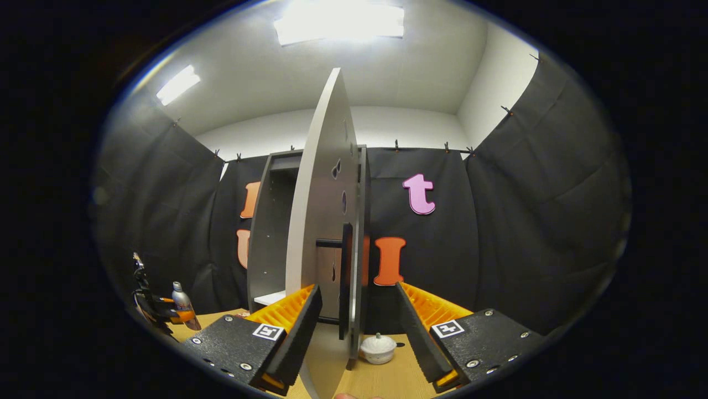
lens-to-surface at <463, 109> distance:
204.7 centimeters
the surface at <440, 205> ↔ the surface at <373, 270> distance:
55.5 centimeters
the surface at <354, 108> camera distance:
241.3 centimeters
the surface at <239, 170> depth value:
133.8 centimeters
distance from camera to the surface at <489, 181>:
82.0 centimeters
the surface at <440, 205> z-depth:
94.3 centimeters
